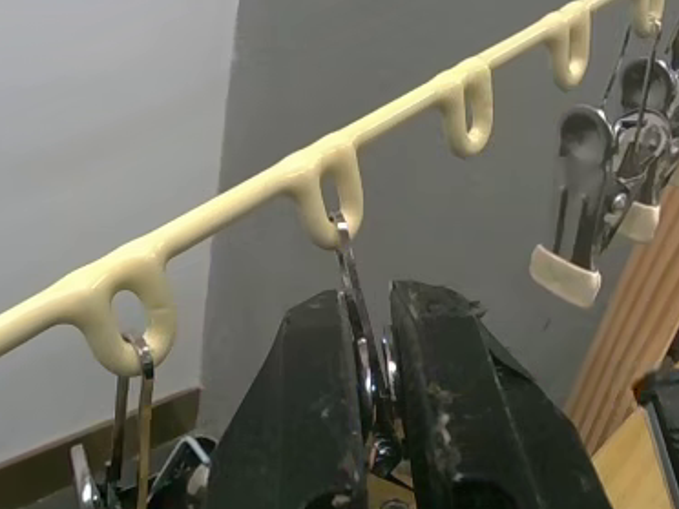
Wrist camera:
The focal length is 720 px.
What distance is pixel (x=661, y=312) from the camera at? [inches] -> 18.4 inches.
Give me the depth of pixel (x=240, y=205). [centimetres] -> 10.7 centimetres.
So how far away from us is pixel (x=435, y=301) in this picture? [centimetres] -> 9.4 centimetres.
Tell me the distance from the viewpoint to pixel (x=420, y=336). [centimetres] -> 8.4 centimetres.
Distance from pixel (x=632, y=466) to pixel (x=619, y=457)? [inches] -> 0.4 inches.
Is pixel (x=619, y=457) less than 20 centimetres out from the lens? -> No.
